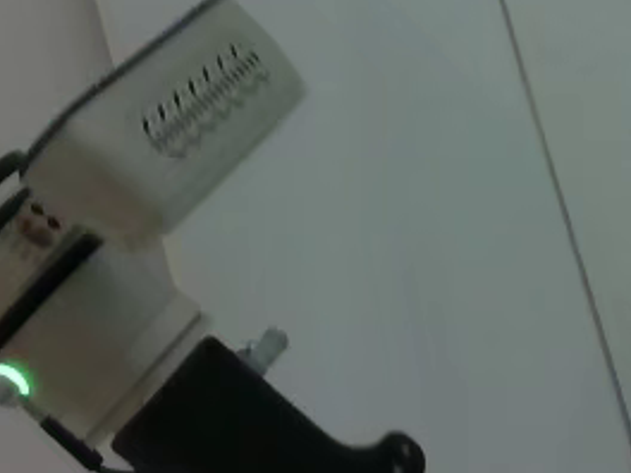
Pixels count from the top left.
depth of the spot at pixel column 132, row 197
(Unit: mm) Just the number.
431
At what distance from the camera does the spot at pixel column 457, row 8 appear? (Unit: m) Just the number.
0.826
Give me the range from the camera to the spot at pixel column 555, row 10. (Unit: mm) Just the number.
765
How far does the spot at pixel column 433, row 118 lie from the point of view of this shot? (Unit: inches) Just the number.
33.8
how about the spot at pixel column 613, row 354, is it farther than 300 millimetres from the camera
Yes
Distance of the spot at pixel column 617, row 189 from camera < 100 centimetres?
Yes
